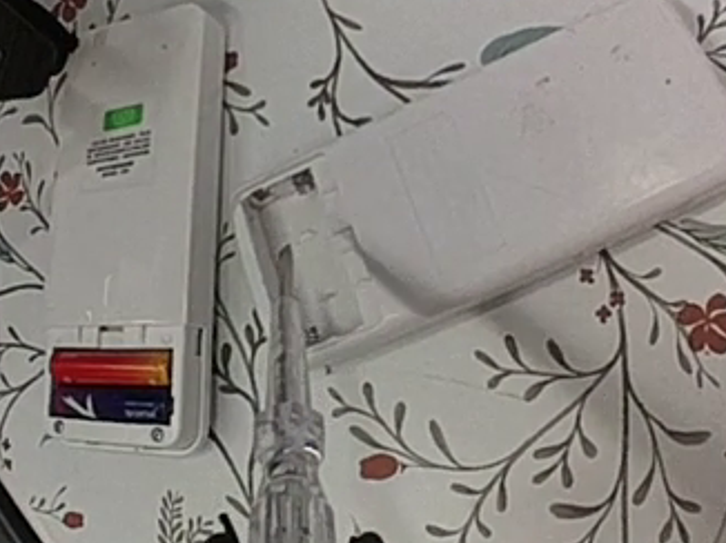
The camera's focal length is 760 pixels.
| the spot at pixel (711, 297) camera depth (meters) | 0.176 |
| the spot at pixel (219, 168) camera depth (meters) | 0.227 |
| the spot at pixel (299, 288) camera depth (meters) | 0.201 |
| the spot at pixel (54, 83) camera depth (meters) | 0.257 |
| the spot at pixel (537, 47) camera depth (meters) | 0.182 |
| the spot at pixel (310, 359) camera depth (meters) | 0.192 |
